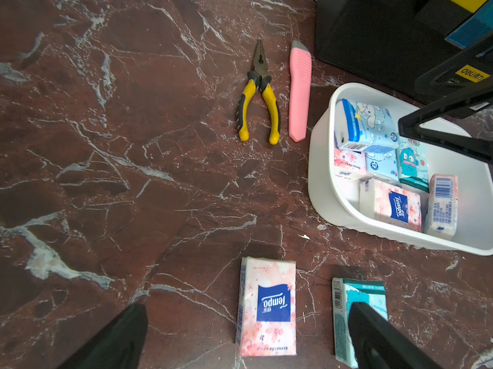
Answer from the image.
If this image were rotated 180 degrees, which side of the gripper would the light blue cartoon pack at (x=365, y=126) be on, left or right?
Answer:
Left
Which half of the photo could you skip when looking for the light blue cartoon pack, right or left?
Answer:
Left
